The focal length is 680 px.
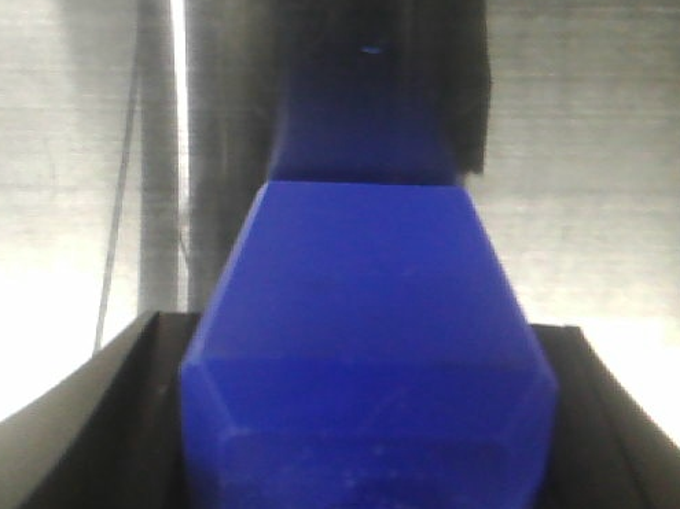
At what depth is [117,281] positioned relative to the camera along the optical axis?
15.7cm

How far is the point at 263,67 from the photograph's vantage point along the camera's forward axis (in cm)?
13.7

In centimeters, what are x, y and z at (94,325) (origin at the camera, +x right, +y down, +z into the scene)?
(-5.8, 1.7, 16.2)

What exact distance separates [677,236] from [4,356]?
0.157 metres

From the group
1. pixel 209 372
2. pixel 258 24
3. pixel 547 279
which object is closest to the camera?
pixel 209 372

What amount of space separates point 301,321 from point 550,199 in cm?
8.1

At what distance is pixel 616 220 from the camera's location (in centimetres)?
14.8

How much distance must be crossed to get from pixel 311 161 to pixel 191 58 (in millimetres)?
32

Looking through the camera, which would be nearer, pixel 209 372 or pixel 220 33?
pixel 209 372

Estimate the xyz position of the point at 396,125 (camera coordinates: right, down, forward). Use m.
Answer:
(0.012, -0.027, 0.142)

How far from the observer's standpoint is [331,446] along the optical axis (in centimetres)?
7.5

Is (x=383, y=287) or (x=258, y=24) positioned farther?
(x=258, y=24)

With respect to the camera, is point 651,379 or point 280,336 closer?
point 280,336

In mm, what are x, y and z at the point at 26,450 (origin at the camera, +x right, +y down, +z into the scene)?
(-33, 21, 74)

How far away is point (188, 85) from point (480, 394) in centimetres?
9.2

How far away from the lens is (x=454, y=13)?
0.435 feet

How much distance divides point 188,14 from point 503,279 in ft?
0.268

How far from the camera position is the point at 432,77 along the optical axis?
0.452 feet

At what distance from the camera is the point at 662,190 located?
145 millimetres

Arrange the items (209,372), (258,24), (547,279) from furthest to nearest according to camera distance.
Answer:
1. (547,279)
2. (258,24)
3. (209,372)

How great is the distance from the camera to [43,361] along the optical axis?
0.166m

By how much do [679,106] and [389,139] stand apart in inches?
2.31

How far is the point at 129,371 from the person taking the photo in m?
0.095
